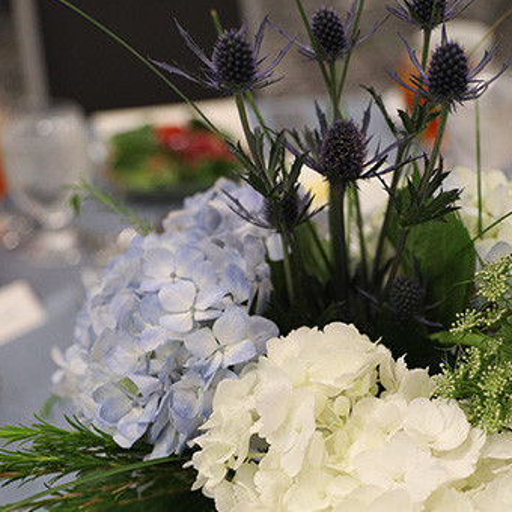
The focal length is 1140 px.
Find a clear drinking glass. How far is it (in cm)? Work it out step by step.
Pixel: (47, 175)
Opposite edges: (42, 103), (53, 265)
Size in pixels = sqrt((53 - 42)^2 + (265 - 103)^2) = 162 px
Actual size ≈ 15.3 cm
Depth = focal length * actual size / size in pixels = 1140 * 15.3 / 162 = 107.7 cm
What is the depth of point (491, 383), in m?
0.561
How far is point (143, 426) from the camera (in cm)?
59.1
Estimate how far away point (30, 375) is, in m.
0.930
